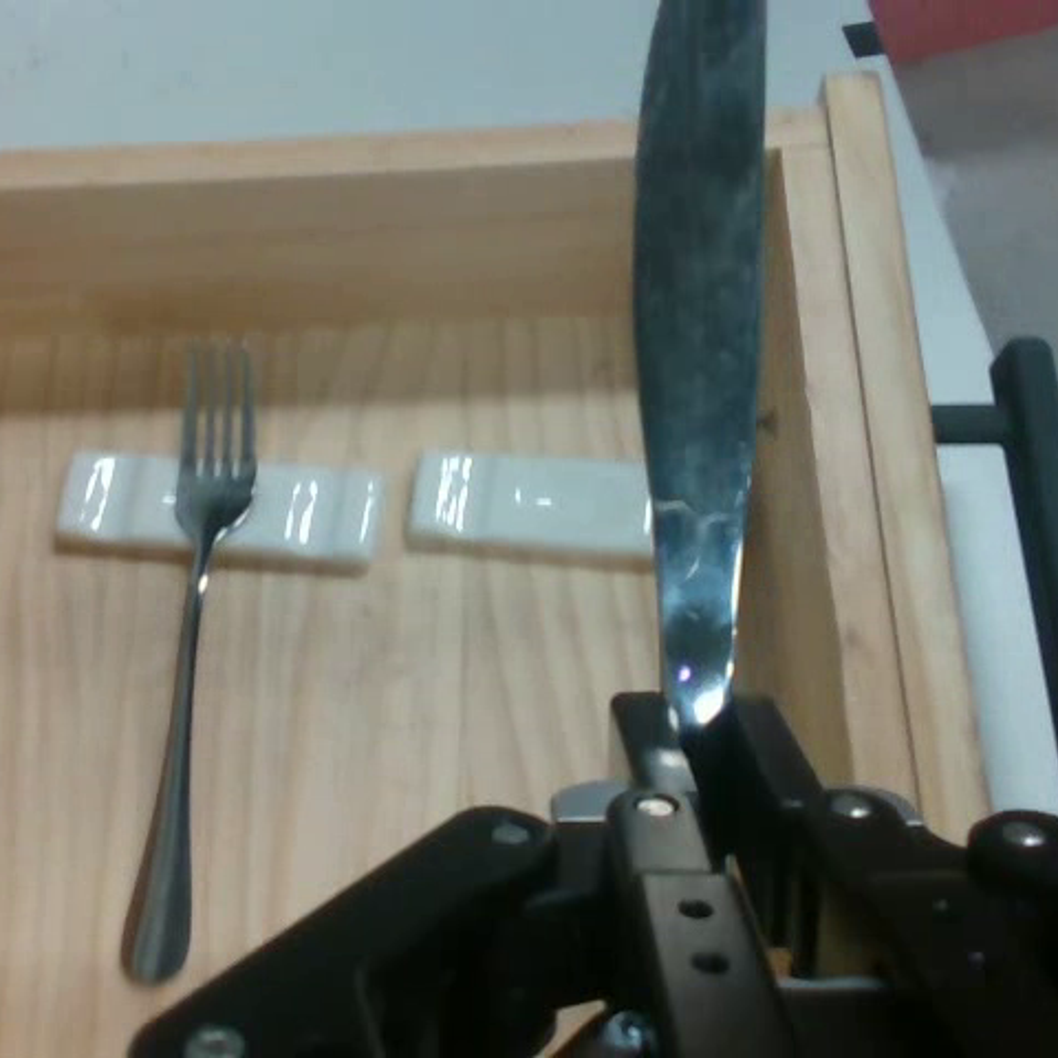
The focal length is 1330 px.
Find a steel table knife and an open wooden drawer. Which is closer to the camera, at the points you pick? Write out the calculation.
Steel table knife: at (699, 331), depth ≈ 17.5 cm
Open wooden drawer: at (847, 444), depth ≈ 37.8 cm
Compare the depths: 17.5 < 37.8
Answer: steel table knife
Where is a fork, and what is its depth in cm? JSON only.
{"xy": [192, 662], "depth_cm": 46.3}
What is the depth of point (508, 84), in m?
0.567
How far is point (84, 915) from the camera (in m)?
0.433
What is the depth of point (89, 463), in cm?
48.9
